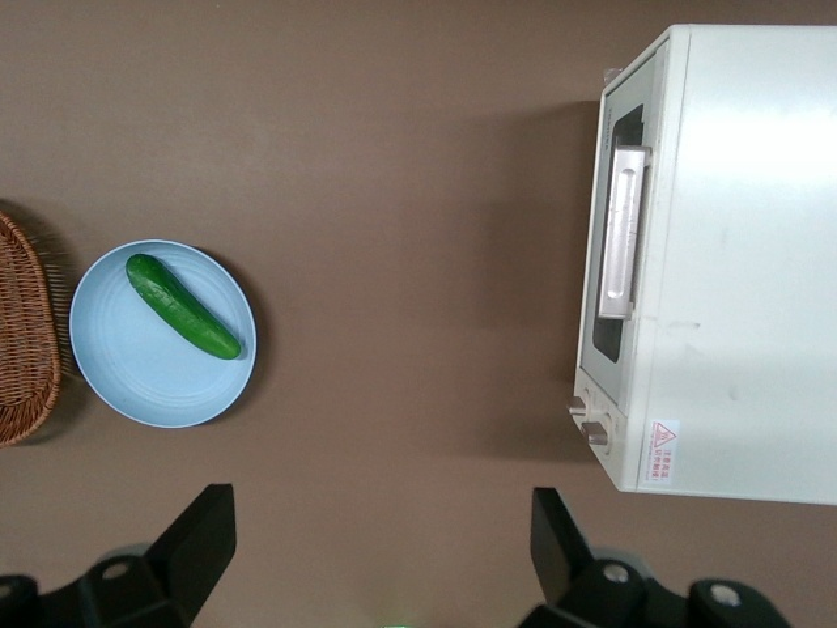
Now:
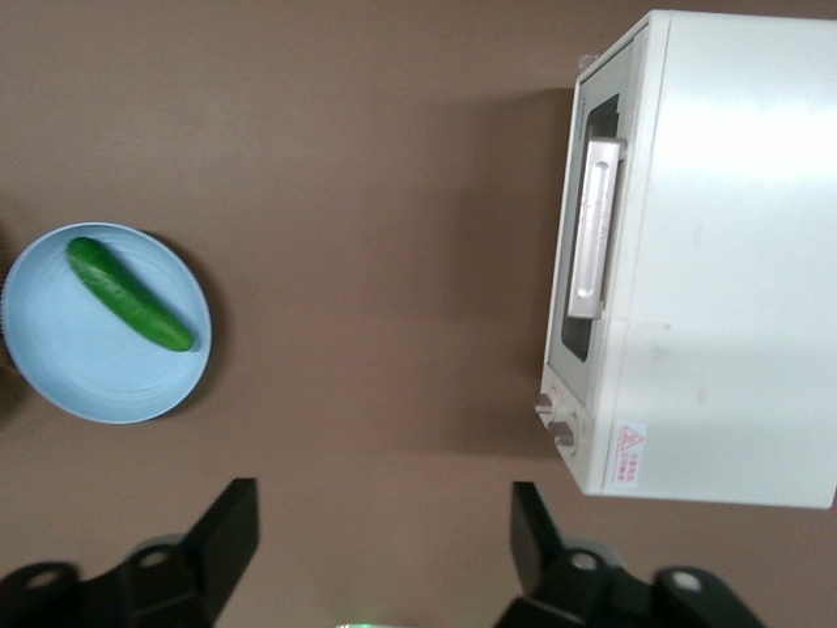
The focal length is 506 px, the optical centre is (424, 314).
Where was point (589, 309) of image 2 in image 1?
[619, 310]
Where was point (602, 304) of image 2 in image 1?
[632, 304]
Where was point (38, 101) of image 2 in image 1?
[104, 131]
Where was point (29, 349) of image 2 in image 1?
[92, 358]
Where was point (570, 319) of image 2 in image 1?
[601, 322]
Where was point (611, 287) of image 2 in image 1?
[640, 288]
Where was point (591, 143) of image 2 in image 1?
[617, 151]
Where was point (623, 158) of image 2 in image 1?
[648, 165]
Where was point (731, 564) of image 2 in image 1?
[775, 573]
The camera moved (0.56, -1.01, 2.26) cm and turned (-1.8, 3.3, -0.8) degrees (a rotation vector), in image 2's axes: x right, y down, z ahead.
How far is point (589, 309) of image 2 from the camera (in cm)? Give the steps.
In image 1: (619, 310)
Lens distortion: small
Corrected for the turn = (619, 310) rotated by (1.8, -3.3, 0.8) degrees = (586, 297)
Disparity in y = 297 - 309 = -12 px
Pixels from centre = 297 - 314 = -17 px
Depth = (focal length * move down - pixels from centre * move ahead) / disparity = (506 * (-1.01) - (-17) * 2.26) / (-12) = (-511.06 - (-38.42)) / (-12) = -472.64 / (-12) = 39.4 cm
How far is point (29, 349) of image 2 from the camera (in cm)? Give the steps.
In image 1: (92, 358)
Lens distortion: small
Corrected for the turn = (92, 358) rotated by (1.8, -3.3, 0.8) degrees = (49, 338)
Disparity in x = 49 - 29 = 20 px
Pixels from centre = 49 - 424 = -375 px
Depth = (focal length * move right - pixels from centre * move ahead) / disparity = (506 * 0.56 - (-375) * 2.26) / 20 = (283.36 - (-847.5)) / 20 = 1130.86 / 20 = 56.5 cm
